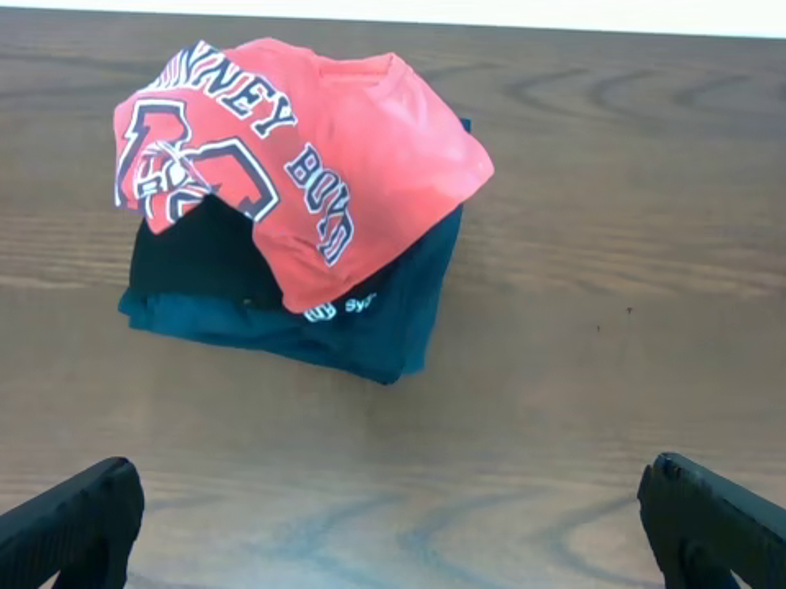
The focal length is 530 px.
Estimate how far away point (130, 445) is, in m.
0.437
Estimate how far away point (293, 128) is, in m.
0.385
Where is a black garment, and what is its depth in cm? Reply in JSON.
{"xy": [202, 260], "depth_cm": 41.1}
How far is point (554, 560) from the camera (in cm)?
42.5
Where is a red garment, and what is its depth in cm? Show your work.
Position in the image: (321, 139)
Opposite edges: (189, 48), (379, 267)
Size in pixels = √((379 − 189)² + (267 − 48)²) = 290 px
Physical size ≈ 20.5 cm
Distance = focal length × physical size / size in pixels = 530 × 20.5 / 290 = 37.5 cm
